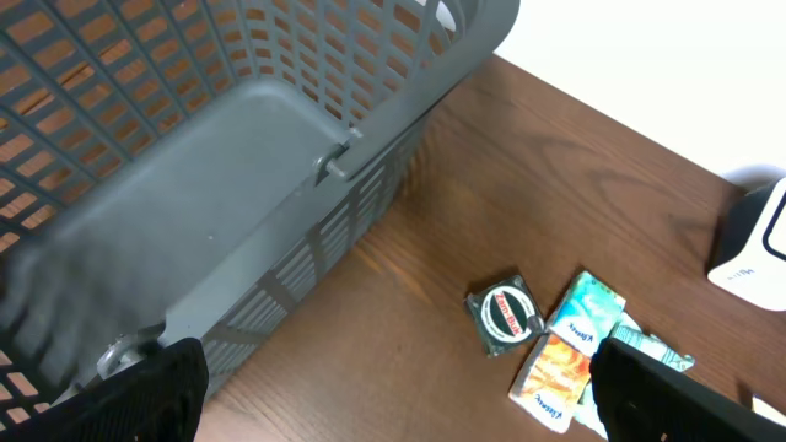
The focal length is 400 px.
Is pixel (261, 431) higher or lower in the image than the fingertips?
lower

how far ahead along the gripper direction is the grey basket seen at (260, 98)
approx. 0.412 meters

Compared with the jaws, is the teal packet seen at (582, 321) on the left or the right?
right

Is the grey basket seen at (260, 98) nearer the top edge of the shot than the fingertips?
yes

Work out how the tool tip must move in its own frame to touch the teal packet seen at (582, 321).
0.186 meters to the right, 0.191 meters down and 0.242 meters forward

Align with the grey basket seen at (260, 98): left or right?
left

